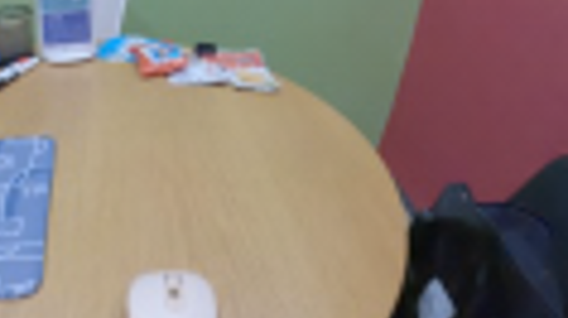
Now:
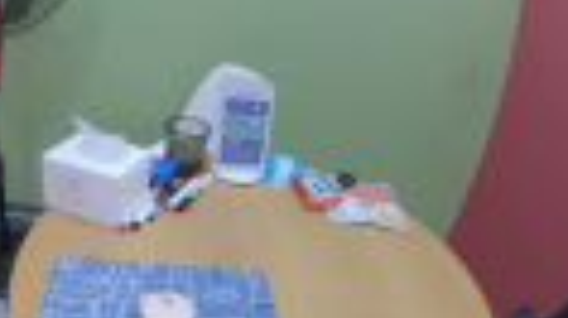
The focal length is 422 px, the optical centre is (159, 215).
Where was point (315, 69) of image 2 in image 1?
out of view
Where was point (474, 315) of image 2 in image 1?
[362, 177]
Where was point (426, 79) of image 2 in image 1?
out of view
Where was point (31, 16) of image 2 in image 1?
out of view
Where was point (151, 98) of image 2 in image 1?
hidden
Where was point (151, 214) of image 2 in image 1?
out of view
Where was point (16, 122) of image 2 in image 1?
out of view
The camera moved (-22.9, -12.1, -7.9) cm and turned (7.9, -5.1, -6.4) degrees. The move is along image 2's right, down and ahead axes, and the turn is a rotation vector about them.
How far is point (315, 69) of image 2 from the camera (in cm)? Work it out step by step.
In image 1: out of view, so can't triangulate
Depth ≈ 144.6 cm
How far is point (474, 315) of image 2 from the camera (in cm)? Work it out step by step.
In image 1: (362, 177)
Lens distortion: too large to triangulate
Depth ≈ 54.9 cm
